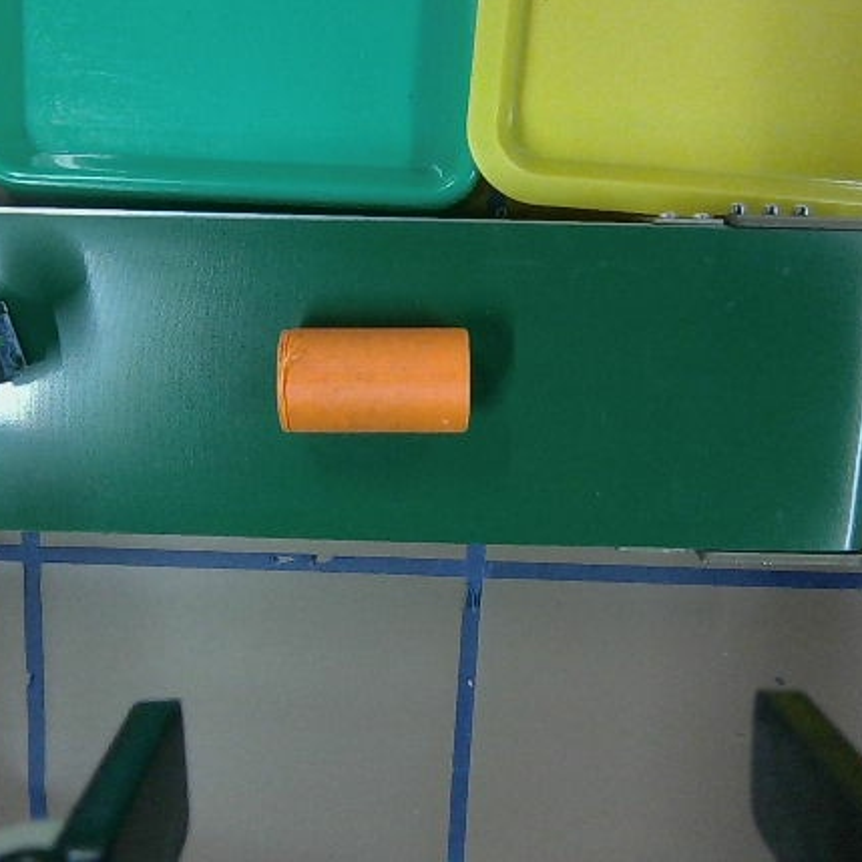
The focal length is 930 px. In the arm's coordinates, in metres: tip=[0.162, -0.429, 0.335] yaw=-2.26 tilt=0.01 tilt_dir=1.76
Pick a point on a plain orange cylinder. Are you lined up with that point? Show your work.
Plain orange cylinder: at (346, 380)
Where the gripper would land: (426, 434)
Offset right in the image ≈ -0.033 m
Offset up in the image ≈ 0.030 m
Image right, in the arm's axes = (cos(yaw), sin(yaw)) = (cos(-2.26), sin(-2.26)) = (-0.636, -0.772)
Image up, in the arm's axes = (-sin(yaw), cos(yaw)) = (0.772, -0.636)
Move = offset right × image right + offset up × image up = -0.033 × (-0.636, -0.772) + 0.030 × (0.772, -0.636) = (0.044, 0.006) m
Target = tip + move = (0.162, -0.429) + (0.044, 0.006) = (0.206, -0.423) m
Distance to move = √(0.044² + 0.006²) = 0.044 m
Lined up (within 0.02 m)? 0.044 ≥ 0.02, so no
